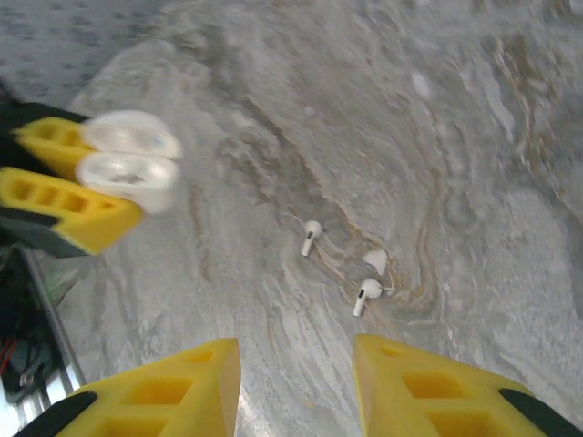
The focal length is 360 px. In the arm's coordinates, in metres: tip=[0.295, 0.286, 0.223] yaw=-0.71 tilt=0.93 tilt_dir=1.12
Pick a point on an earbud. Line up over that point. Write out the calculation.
Earbud: pixel (371, 289)
Where the gripper would land: (386, 374)
Error right in the image ≈ -0.003 m
Error up in the image ≈ 0.063 m
Image right, in the arm's axes = (cos(yaw), sin(yaw)) = (cos(-0.71), sin(-0.71)) = (0.758, -0.652)
Image up, in the arm's axes = (-sin(yaw), cos(yaw)) = (0.652, 0.758)
Move = error right · image right + error up · image up = -0.003 · (0.758, -0.652) + 0.063 · (0.652, 0.758) = (0.039, 0.050) m
New position = tip + move = (0.295, 0.286) + (0.039, 0.050) = (0.334, 0.336) m
Length of the move = √(0.039² + 0.050²) = 0.063 m
Lined up before the move (within 0.02 m)? 0.063 ≥ 0.02, so no
